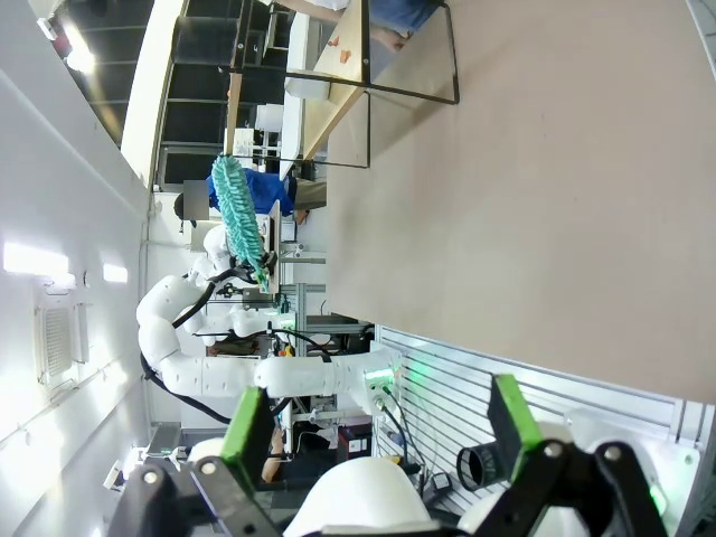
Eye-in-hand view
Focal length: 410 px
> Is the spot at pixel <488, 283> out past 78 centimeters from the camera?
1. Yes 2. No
2. No
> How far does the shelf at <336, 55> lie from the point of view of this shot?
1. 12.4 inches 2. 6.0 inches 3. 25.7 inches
3. 25.7 inches
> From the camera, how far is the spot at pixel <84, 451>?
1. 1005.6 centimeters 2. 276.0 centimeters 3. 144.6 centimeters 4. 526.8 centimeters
2. 276.0 centimeters
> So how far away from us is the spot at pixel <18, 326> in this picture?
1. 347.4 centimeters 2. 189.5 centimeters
2. 189.5 centimeters
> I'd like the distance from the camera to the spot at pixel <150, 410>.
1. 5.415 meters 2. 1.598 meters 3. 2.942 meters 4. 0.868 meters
1. 5.415 meters
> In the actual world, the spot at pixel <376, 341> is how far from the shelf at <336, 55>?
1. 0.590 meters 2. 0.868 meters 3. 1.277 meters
2. 0.868 meters
